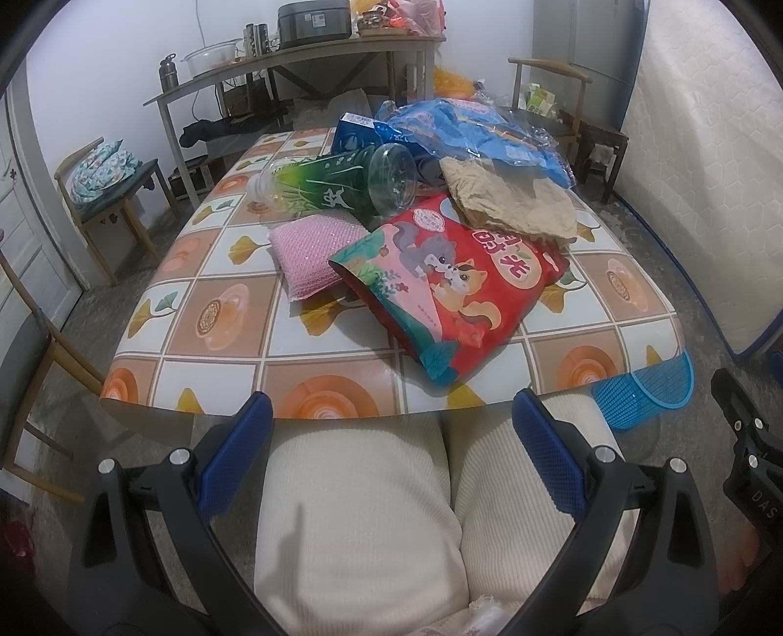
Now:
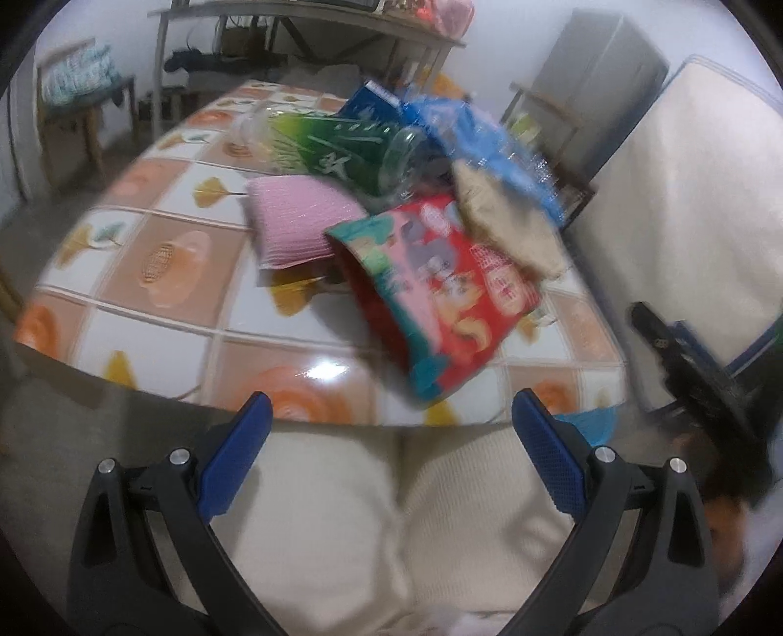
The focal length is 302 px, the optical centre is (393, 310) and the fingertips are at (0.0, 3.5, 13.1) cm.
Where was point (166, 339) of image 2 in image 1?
[222, 372]
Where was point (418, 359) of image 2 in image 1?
[422, 350]
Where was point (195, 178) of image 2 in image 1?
[228, 241]
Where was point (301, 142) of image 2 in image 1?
[303, 187]
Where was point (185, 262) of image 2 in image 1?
[230, 311]
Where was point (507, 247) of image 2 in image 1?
[511, 225]
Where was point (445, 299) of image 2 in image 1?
[446, 290]
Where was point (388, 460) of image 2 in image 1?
[427, 447]
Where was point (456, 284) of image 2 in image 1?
[457, 274]
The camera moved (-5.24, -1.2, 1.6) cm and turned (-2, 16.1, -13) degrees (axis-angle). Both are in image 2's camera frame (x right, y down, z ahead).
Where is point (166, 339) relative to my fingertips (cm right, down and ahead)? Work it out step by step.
Same point in image 1: (222, 372)
Lens distortion: too large to triangulate
Depth by eye: about 13.8 cm
Right of the camera: about -13.2 cm
Down from the camera: about 1.7 cm
From the fingertips = (right, down, depth) - fingertips = (-13.2, 1.7, 13.8) - (0.0, 3.5, 13.1) = (-13.2, -1.8, 0.7) cm
Would closing now pinch that exact spot? no
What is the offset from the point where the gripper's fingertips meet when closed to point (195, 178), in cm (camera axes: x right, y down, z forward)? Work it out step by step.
Same point in image 1: (228, 241)
Lens distortion: too large to triangulate
Depth by eye: about 22.2 cm
Right of the camera: about -19.0 cm
Down from the camera: about -12.7 cm
From the fingertips = (right, down, depth) - fingertips = (-19.0, -12.7, 22.2) - (0.0, 3.5, 13.1) = (-19.0, -16.2, 9.1) cm
Would closing now pinch that exact spot? no
